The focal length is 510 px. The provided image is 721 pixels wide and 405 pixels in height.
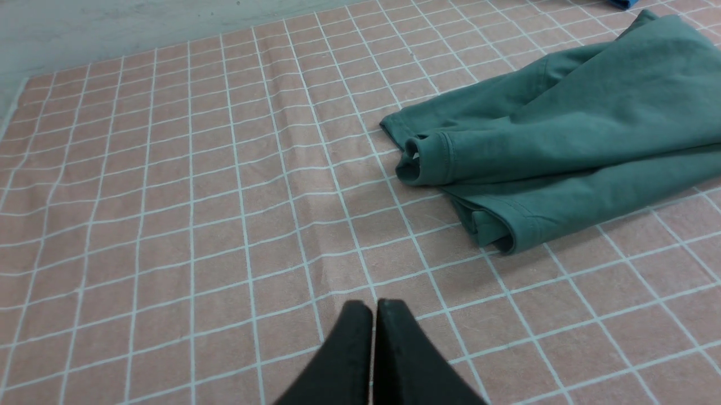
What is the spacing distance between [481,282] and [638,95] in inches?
9.28

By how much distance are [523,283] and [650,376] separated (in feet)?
0.327

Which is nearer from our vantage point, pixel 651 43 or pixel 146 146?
pixel 651 43

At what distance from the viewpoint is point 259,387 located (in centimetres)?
35.4

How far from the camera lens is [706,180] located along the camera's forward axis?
1.382ft

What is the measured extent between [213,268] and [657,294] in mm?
345

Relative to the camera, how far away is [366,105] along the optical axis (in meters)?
0.576

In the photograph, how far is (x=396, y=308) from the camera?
11.1cm

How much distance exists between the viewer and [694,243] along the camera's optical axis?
39.0cm

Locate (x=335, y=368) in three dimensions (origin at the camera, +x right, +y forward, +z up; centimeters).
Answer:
(-0.5, 8.4, -2.6)

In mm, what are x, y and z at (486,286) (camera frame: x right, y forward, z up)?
(94, 387, -59)

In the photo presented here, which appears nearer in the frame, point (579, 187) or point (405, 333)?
point (405, 333)

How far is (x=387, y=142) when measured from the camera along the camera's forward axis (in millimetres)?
526

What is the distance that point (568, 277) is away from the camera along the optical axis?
0.383 meters

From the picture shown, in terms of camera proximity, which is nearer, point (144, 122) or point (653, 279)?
point (653, 279)

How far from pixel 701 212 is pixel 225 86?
53.1 centimetres

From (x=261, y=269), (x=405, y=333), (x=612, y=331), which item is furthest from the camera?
(x=261, y=269)

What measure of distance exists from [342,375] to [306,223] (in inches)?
14.69

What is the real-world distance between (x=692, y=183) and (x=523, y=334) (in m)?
0.198

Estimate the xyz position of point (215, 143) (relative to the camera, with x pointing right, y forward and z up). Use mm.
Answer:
(-164, 566, 73)

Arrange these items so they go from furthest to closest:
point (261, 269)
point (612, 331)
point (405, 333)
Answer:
point (261, 269)
point (612, 331)
point (405, 333)

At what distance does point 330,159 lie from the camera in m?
0.518

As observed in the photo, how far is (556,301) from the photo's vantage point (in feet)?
1.213
